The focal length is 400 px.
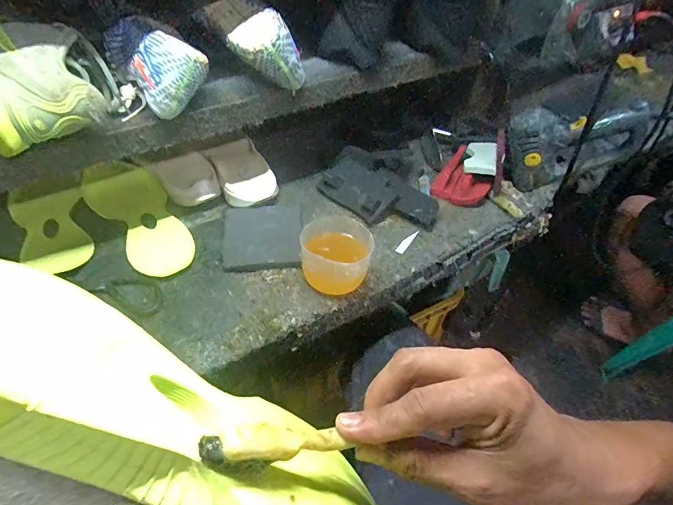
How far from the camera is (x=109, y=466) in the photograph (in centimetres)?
14.8

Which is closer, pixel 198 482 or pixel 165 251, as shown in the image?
pixel 198 482

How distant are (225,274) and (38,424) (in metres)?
0.459

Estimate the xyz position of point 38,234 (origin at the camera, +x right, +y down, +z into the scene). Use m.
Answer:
(-0.466, -0.028, 0.622)

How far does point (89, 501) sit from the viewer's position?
5.84 inches

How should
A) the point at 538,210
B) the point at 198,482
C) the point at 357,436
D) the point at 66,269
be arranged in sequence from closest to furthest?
1. the point at 198,482
2. the point at 357,436
3. the point at 66,269
4. the point at 538,210

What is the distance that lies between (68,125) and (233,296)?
0.918 ft

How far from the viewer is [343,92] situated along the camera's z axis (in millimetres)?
616

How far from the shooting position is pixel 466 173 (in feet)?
2.231

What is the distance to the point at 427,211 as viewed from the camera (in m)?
0.647

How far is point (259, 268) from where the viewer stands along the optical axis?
58.7cm

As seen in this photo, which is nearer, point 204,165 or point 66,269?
point 66,269

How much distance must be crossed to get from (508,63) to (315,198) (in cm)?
40.8

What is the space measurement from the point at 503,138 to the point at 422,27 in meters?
0.249

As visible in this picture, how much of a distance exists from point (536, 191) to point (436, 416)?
2.143 feet

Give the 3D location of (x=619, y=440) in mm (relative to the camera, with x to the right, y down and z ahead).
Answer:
(179, 119, 250)

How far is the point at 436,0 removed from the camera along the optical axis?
0.589m

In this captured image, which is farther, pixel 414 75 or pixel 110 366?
pixel 414 75

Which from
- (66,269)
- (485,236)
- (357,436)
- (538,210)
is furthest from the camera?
(538,210)

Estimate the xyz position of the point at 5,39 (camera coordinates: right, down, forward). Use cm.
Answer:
(-35.4, -22.8, 42.4)

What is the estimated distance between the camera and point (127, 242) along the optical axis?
2.039 ft

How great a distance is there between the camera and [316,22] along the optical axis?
0.551 metres

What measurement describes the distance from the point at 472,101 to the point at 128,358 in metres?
0.722
